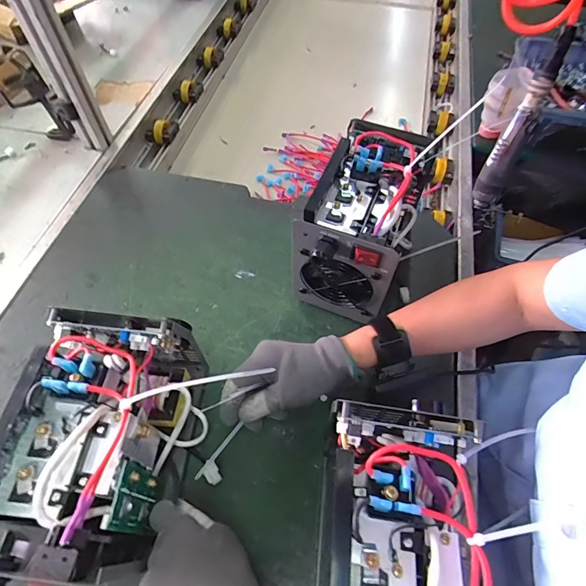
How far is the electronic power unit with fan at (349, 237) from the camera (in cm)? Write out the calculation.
Opposite edges: (389, 127), (321, 308)
Physical size parallel to the image plane ≈ 24.6 cm
Size in the image = √((389 - 321)² + (308 - 127)²) = 193 px
Focal length ≈ 390 px
Distance from the camera = focal length × physical size / size in the image = 390 × 24.6 / 193 = 49.7 cm
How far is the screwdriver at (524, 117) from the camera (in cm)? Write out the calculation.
Opposite edges: (569, 24), (477, 209)
Physical size parallel to the image plane ≈ 28.2 cm
Size in the image = √((569 - 477)² + (209 - 24)²) = 207 px
Distance from the camera = focal length × physical size / size in the image = 390 × 28.2 / 207 = 53.1 cm
